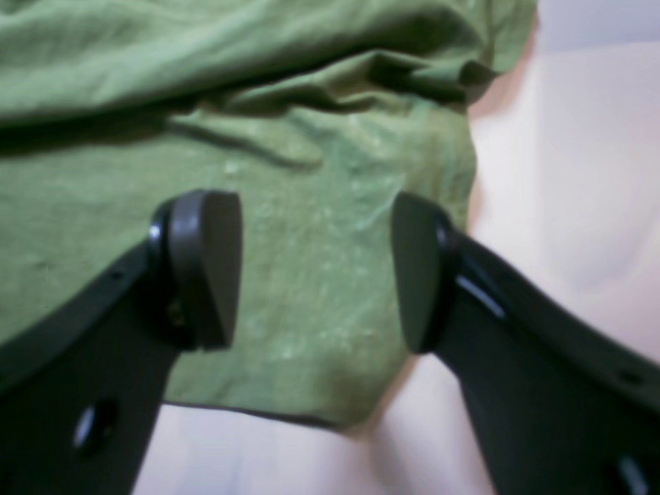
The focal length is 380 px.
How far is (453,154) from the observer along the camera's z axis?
220 mm

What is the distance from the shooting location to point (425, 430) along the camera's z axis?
21.3 cm

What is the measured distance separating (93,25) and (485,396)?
0.805 feet

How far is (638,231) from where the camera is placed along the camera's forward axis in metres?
0.26

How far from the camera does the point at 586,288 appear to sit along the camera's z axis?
0.24 m

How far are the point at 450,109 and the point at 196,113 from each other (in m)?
0.15

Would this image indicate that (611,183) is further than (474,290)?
Yes

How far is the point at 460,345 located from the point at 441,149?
157 millimetres

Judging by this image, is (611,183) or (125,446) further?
(611,183)

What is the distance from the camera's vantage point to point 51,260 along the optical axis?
18.4cm

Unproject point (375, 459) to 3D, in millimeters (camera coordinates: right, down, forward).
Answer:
(24, 114, 205)

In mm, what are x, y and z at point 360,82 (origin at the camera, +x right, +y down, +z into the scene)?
(17, -95, 219)

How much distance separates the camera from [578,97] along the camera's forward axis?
0.847 feet

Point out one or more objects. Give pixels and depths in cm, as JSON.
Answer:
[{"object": "t-shirt", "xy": [44, 226], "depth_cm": 18.6}]

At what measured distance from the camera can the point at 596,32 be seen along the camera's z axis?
268mm

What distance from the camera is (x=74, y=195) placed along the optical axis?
19.1 centimetres

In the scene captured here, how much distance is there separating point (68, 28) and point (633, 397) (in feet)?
0.86
